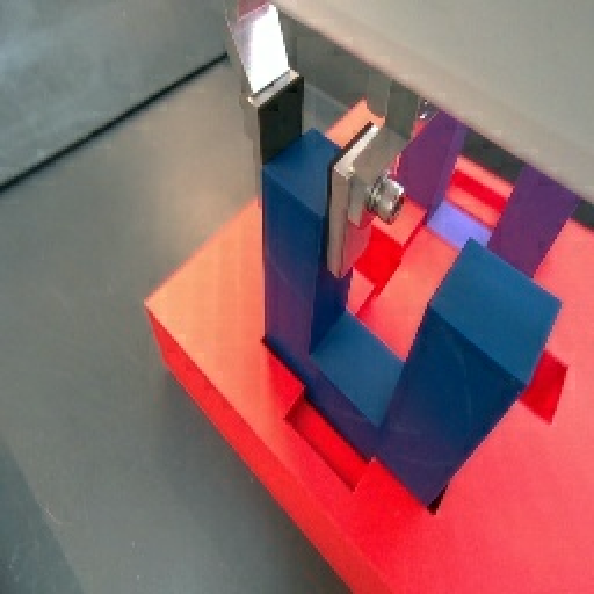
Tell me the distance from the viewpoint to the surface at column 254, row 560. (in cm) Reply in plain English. From the viewpoint of this photo, the surface at column 254, row 560 is 19.4cm away.
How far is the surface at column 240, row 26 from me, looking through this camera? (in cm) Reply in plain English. Along the camera's viewing axis, the surface at column 240, row 26 is 11.9cm out.
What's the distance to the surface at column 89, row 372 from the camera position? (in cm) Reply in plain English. Looking through the camera, the surface at column 89, row 372 is about 24.3cm away.
